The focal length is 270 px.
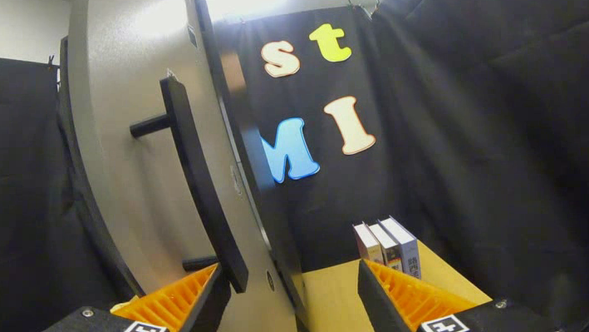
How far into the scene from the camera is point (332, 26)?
1.35m

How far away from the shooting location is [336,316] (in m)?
0.53

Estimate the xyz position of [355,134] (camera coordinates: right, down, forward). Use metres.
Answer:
(0.285, -0.168, 1.248)

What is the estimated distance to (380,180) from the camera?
1215mm

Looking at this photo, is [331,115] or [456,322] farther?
[331,115]

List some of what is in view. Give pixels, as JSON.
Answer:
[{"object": "grey cabinet door", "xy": [130, 115]}, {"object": "black bar handle", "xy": [197, 182]}]

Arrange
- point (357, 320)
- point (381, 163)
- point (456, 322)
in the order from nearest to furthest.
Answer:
point (456, 322) < point (357, 320) < point (381, 163)

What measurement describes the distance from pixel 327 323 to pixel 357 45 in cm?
143.7

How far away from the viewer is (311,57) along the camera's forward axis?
51.51 inches

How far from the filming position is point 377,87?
128.0cm

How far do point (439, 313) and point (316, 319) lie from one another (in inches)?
22.67

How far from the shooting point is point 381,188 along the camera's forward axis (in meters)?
1.21

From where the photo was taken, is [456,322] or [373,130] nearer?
[456,322]

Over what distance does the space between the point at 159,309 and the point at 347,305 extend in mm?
599

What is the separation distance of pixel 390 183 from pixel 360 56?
30.50 inches

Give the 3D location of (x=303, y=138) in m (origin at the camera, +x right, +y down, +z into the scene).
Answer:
(0.042, -0.143, 1.237)

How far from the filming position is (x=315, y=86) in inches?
50.61

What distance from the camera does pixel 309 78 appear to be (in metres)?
1.29
